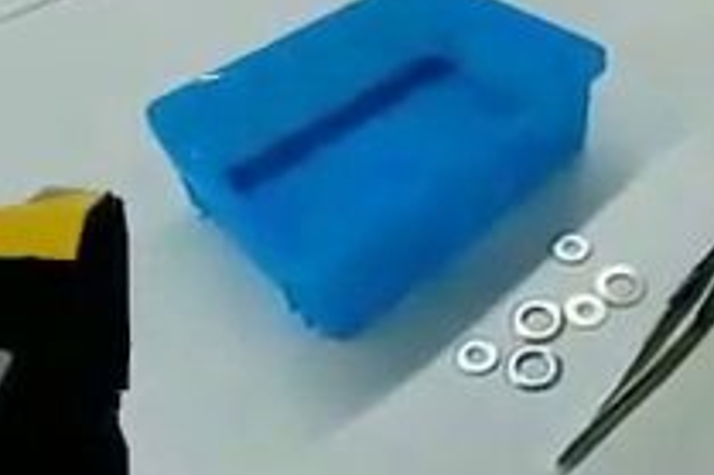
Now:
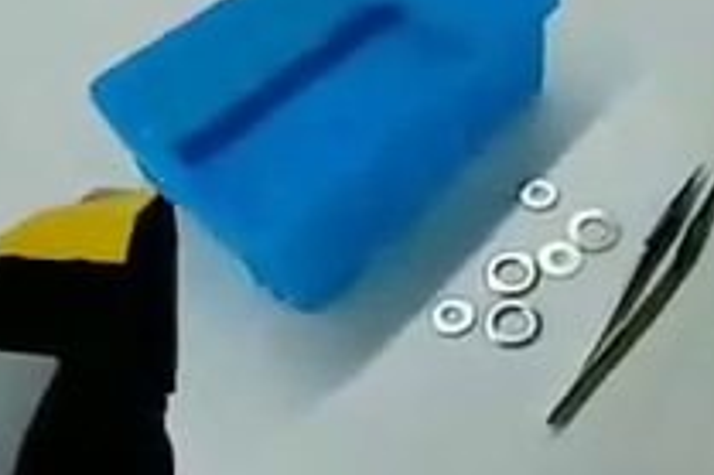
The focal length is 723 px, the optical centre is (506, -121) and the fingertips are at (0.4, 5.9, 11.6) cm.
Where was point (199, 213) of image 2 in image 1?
[241, 239]
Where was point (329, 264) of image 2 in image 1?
[364, 297]
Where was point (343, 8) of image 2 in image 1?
[398, 56]
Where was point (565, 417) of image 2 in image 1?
[574, 460]
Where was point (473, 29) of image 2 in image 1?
[521, 85]
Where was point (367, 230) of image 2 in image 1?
[403, 268]
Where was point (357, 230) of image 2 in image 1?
[393, 267]
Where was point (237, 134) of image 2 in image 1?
[286, 167]
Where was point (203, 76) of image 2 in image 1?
[257, 109]
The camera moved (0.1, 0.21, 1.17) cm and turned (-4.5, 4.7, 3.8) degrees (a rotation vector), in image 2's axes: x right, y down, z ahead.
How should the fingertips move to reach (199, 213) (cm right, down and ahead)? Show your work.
Match in image 1: (241, 239)
Lens distortion: too large to triangulate
Estimated depth ~ 19.9 cm
Right of the camera ~ -9.8 cm
Down from the camera ~ 10.7 cm
Offset = (right, down, depth) - fingertips = (-9.8, 10.7, 19.9) - (0.4, 5.9, 11.6) = (-10.2, 4.8, 8.3) cm
Would closing now pinch that exact spot? no
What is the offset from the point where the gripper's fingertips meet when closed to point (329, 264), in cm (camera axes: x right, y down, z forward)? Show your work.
Match in image 1: (364, 297)
Lens distortion: too large to triangulate
Estimated depth ~ 21.5 cm
Right of the camera ~ -6.0 cm
Down from the camera ~ 13.1 cm
Offset = (right, down, depth) - fingertips = (-6.0, 13.1, 21.5) - (0.4, 5.9, 11.6) = (-6.4, 7.2, 9.9) cm
Would closing now pinch that exact spot? no
